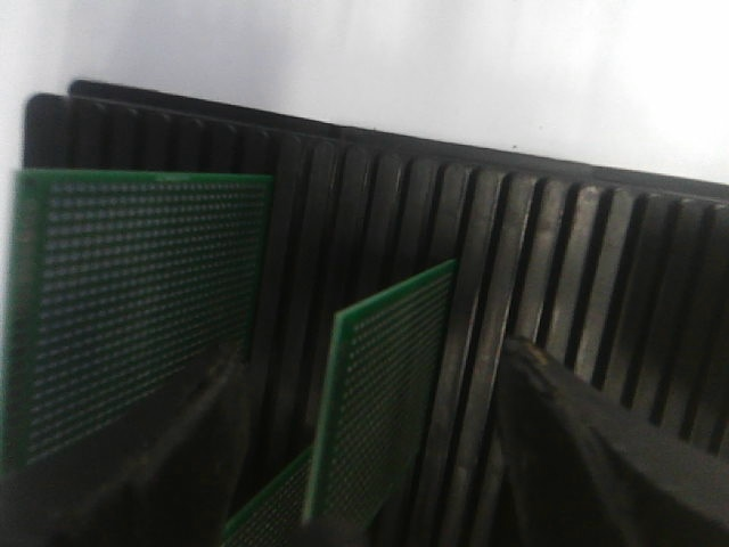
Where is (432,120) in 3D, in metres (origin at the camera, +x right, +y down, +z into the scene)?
(0.023, -0.044, 0.193)

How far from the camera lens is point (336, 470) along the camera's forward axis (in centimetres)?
10.7

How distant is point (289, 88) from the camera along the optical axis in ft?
0.640

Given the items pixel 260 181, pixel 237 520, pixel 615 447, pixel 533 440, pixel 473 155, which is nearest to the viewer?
pixel 615 447

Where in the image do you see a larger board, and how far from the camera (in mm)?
[127,309], 121 mm

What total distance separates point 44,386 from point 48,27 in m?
0.147

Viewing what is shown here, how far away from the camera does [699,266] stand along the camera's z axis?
0.158 m

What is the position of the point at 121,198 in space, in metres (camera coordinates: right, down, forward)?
(-0.049, -0.010, 0.113)

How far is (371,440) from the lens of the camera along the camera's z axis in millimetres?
124

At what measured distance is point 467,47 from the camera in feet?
0.629

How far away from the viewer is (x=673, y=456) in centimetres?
7.3

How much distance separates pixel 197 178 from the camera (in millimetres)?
132

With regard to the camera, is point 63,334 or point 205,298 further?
point 205,298

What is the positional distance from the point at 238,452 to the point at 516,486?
53mm

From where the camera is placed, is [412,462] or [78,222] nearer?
[78,222]

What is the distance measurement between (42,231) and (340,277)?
0.083m

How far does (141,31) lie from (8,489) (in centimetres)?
17.1

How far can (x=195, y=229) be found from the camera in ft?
0.445
